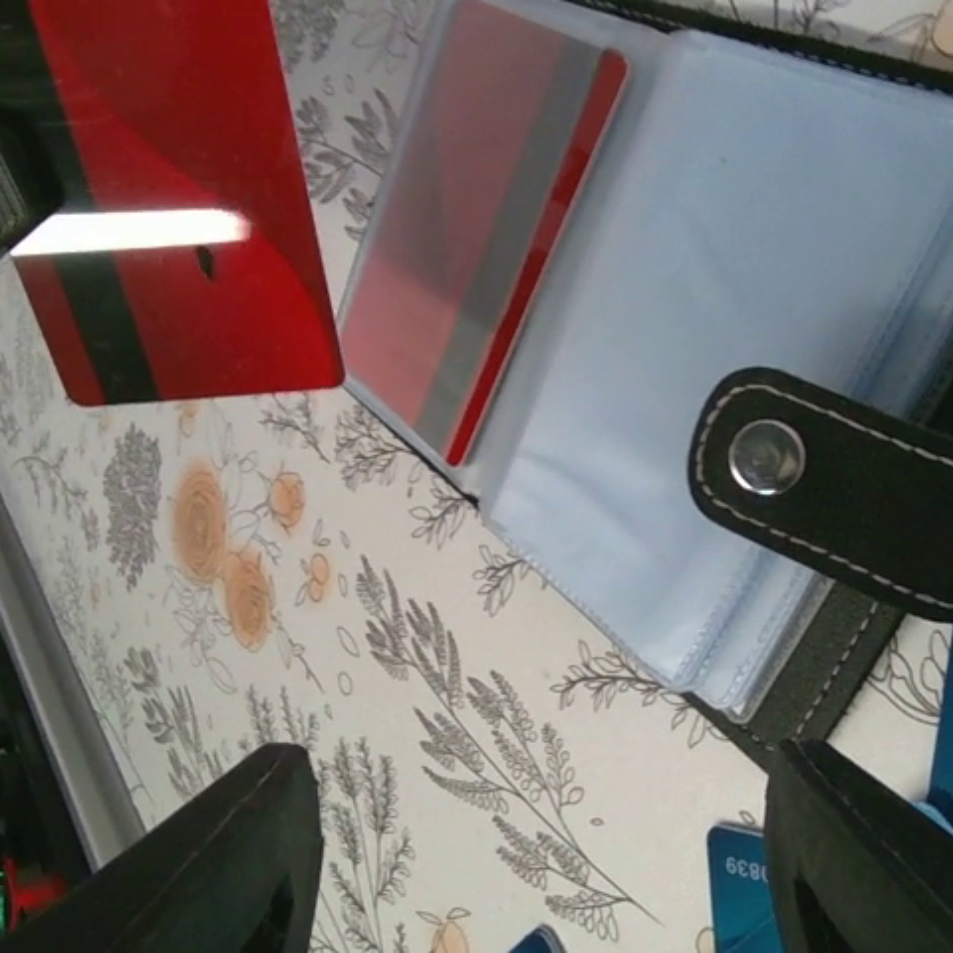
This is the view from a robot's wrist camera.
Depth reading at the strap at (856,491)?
105 mm
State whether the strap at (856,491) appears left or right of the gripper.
Right
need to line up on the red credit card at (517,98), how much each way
Left 9 mm, up 68 mm
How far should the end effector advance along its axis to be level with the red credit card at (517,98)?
112 mm
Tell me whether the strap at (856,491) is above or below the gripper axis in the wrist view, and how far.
Up 26 mm
